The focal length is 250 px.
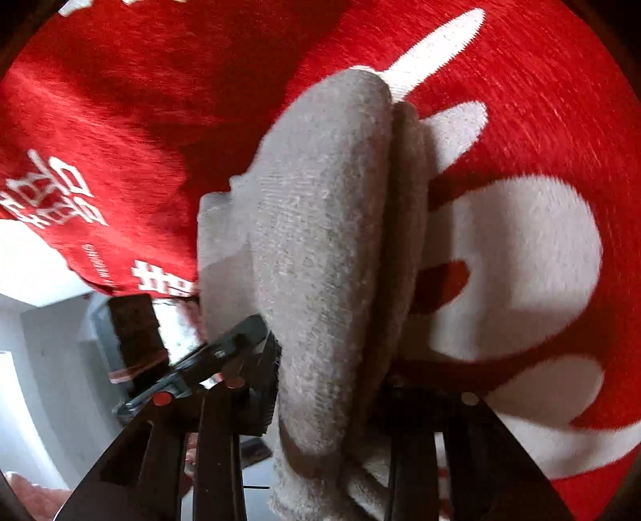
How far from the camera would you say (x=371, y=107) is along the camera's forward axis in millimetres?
60

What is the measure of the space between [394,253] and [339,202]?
2.3 cm

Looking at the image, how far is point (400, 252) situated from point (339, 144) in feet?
0.120

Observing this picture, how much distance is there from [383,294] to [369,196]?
0.030m

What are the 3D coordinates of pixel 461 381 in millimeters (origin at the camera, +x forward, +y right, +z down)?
(85, 63, 48)

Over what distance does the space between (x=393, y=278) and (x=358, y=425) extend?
0.056m

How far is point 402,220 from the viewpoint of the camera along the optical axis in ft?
0.231

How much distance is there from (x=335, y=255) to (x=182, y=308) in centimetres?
100.0

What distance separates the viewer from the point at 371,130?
0.061m

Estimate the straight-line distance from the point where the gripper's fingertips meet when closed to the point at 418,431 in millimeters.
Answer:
78

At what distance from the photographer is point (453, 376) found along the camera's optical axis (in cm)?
8.9

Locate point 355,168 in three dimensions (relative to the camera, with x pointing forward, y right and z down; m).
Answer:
(0.063, 0.011, -0.028)

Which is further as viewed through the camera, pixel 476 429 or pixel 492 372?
pixel 492 372

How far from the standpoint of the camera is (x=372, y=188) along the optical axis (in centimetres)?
6.5

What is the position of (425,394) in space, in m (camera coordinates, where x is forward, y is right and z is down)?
(0.077, 0.041, 0.046)

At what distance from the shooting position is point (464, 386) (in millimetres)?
84

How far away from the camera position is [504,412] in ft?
0.218

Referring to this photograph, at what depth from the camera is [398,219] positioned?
71 millimetres

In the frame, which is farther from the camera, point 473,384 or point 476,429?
point 473,384

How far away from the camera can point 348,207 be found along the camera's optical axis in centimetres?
6.4

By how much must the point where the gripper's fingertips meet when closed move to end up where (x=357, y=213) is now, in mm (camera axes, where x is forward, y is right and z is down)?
(-65, 10, -52)
